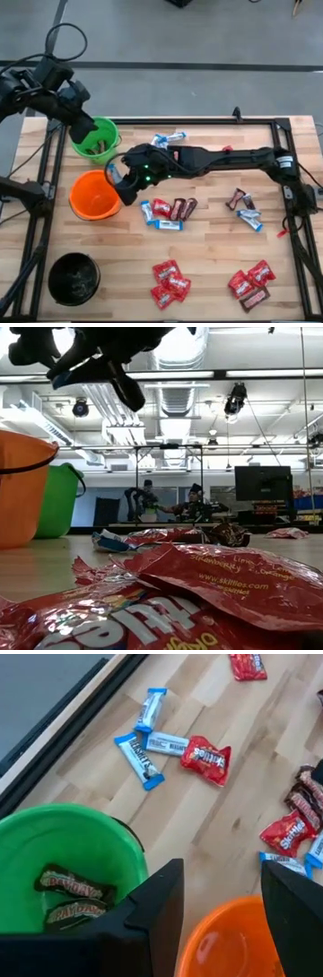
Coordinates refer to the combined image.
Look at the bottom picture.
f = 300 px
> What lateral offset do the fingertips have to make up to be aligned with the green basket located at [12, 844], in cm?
19.5 centimetres to the left
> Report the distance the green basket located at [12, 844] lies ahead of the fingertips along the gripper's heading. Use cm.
16.9 centimetres
